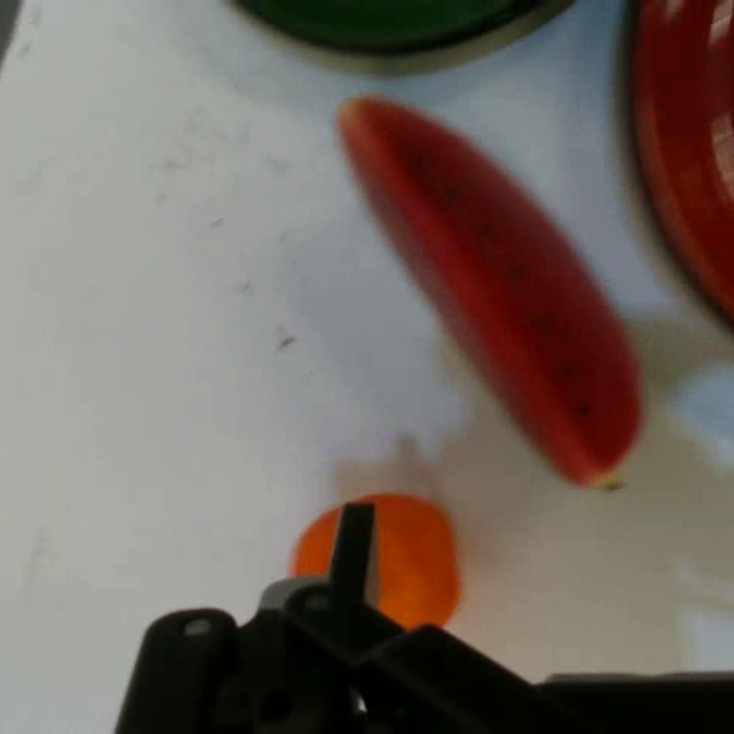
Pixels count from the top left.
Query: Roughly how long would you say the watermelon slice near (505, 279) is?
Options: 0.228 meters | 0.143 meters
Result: 0.143 meters
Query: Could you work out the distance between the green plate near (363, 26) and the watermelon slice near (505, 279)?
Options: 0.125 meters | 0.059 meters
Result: 0.125 meters
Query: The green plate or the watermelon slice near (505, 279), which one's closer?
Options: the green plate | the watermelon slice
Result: the watermelon slice
